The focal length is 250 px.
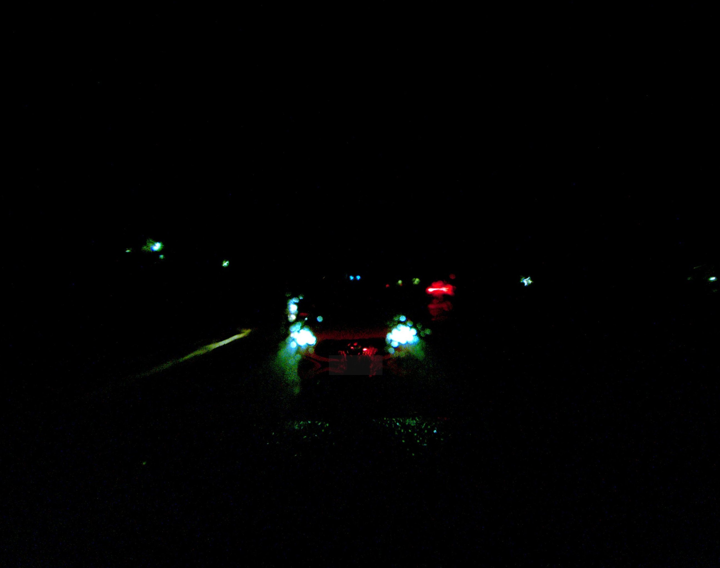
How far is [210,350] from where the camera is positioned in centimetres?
653

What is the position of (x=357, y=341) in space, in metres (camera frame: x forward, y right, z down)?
(3.40, -0.06, 0.73)

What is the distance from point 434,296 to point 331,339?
1693cm

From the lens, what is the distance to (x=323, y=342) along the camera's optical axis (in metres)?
3.43

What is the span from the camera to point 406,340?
3640mm

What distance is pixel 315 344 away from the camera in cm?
343

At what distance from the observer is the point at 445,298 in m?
19.0

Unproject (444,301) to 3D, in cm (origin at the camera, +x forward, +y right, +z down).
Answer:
(2209, 721, 125)

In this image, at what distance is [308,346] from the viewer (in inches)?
135

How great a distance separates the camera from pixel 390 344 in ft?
10.9

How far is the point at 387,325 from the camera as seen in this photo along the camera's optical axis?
3.90 metres

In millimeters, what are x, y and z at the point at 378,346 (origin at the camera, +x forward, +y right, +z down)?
(3318, 227, 781)

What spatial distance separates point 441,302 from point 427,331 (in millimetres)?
10974

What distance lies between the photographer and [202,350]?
6410 mm
